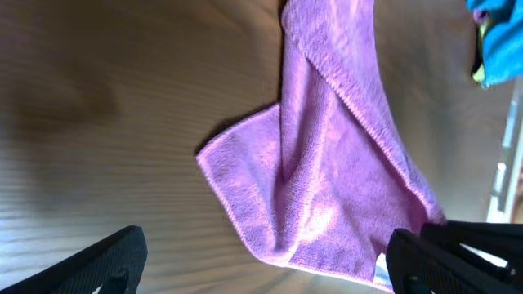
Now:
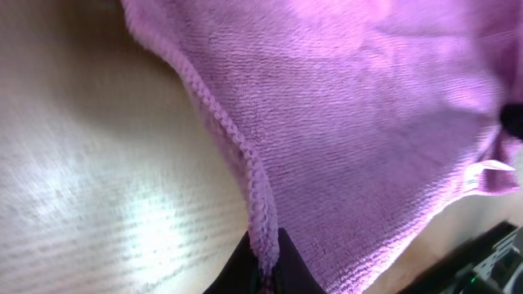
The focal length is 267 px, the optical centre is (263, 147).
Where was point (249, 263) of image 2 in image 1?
on the gripper
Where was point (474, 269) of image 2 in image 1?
out of view
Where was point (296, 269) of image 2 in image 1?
on the gripper
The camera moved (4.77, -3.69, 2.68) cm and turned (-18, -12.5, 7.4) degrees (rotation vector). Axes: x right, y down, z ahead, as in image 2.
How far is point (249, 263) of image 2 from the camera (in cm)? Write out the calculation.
In image 1: it moves with the camera, so can't triangulate
Depth ≈ 6.7 cm
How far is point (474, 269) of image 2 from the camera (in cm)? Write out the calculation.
In image 1: out of view, so can't triangulate
Depth ≈ 41.3 cm
